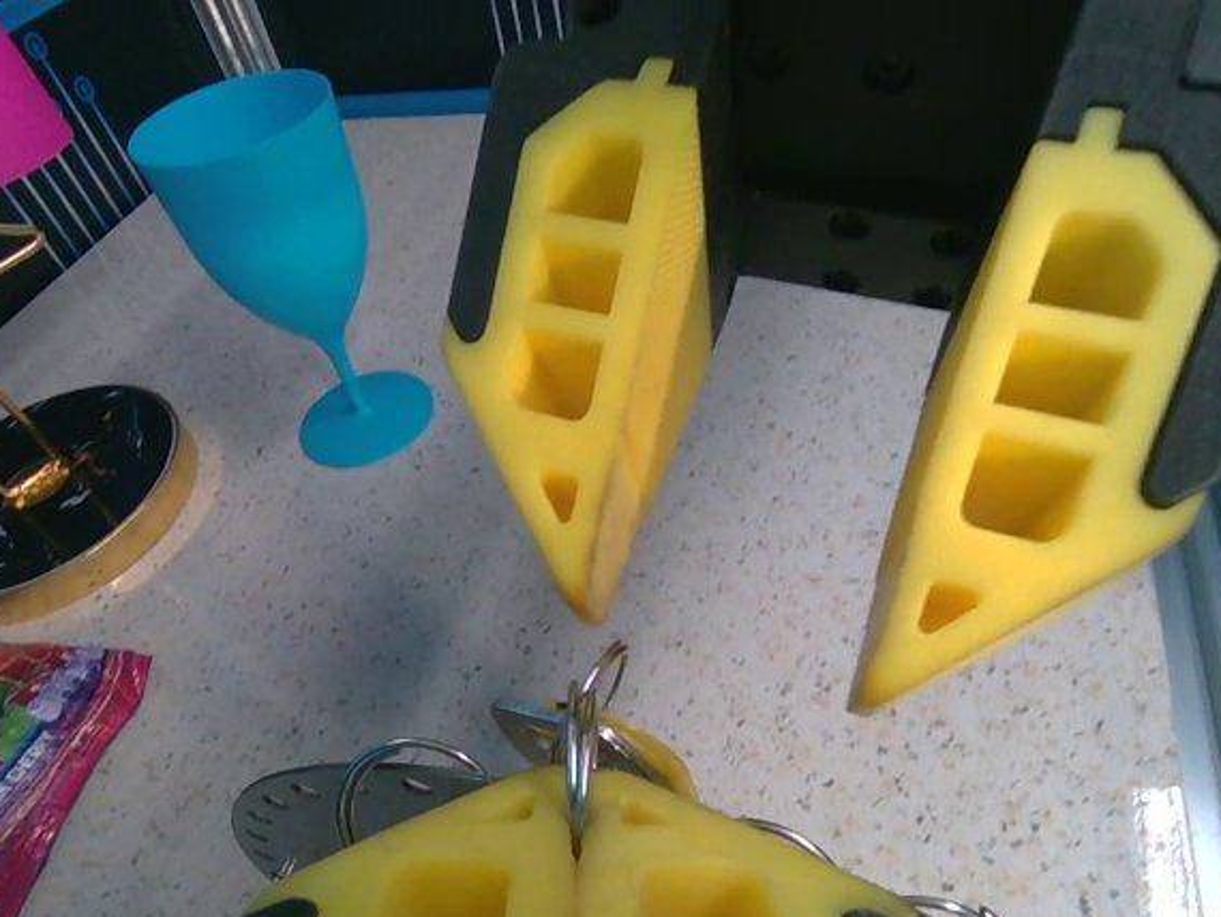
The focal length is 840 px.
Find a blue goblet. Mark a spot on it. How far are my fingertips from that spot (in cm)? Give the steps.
Where the fingertips would meet: pixel (578, 819), depth ~ 9.3 cm
Blue goblet: pixel (300, 215), depth ~ 33.0 cm
Ahead = object depth - fingertip depth = 33.0 - 9.3 = 23.7 cm
Right of the fingertips ~ -10.7 cm
Down from the fingertips ~ -15.3 cm
Total distance = sqrt(ahead**2 + right**2 + down**2) = sqrt(23.7**2 + (-10.7)**2 + (-15.3)**2) = 30.2 cm
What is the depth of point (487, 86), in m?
0.742
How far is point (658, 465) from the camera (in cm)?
12.1
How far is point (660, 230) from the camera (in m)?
0.096
